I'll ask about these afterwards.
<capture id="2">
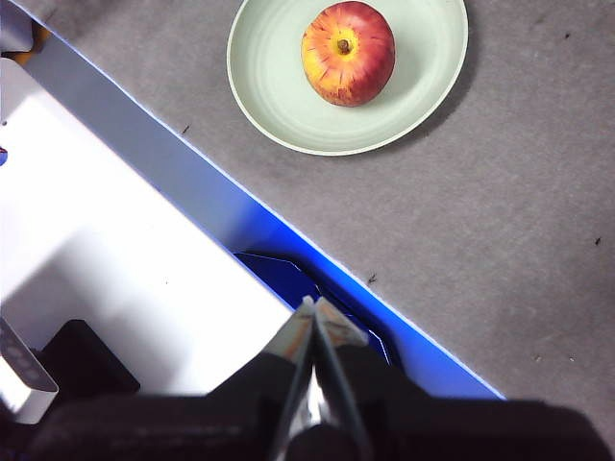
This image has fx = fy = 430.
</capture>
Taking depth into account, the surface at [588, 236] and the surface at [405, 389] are 29.5 centimetres apart.
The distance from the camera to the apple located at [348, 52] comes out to 31.8 centimetres.
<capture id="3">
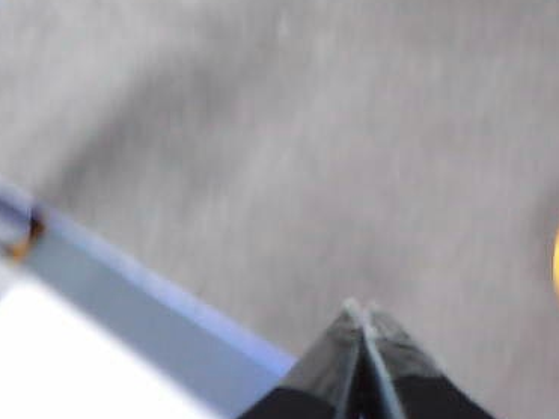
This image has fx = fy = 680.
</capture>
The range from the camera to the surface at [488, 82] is 46.7 centimetres.
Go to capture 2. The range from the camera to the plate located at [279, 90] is 39.4 centimetres.
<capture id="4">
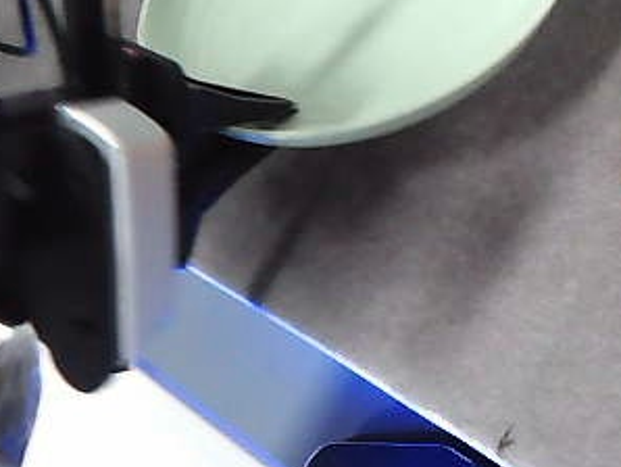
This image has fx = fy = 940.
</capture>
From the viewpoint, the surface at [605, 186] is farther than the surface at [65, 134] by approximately 10.1 centimetres.
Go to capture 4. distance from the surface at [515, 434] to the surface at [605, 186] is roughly 10.3 centimetres
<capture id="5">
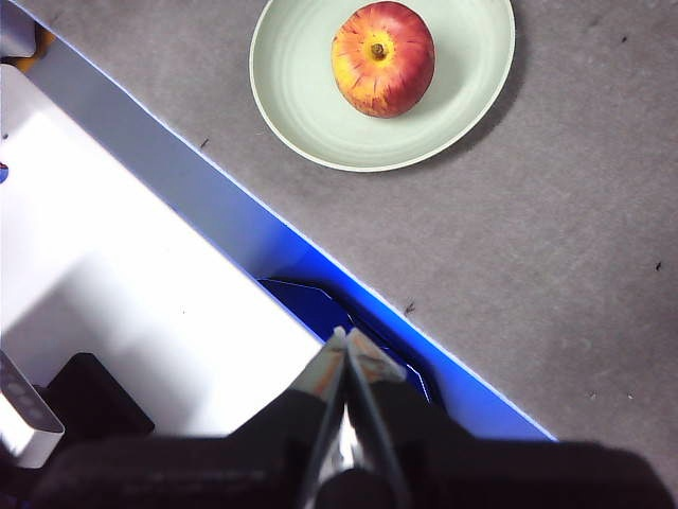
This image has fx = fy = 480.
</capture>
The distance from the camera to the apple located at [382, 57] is 31.7 centimetres.
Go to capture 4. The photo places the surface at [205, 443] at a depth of 41.5 centimetres.
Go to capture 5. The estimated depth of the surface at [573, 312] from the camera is 31.8 centimetres.
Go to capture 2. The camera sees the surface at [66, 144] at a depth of 42.6 centimetres.
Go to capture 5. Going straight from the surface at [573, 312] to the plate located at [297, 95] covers 26.7 centimetres.
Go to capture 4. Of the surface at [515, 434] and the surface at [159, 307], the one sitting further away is the surface at [515, 434].
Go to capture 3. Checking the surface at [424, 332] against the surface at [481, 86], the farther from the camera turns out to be the surface at [481, 86].
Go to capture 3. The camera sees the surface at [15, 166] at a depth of 68.3 centimetres.
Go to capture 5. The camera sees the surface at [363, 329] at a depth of 104.6 centimetres.
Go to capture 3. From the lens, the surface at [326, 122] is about 52.3 centimetres away.
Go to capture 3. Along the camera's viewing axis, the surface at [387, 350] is 11.0 centimetres out.
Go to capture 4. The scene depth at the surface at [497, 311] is 37.3 centimetres.
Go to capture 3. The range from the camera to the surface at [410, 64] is 51.0 centimetres.
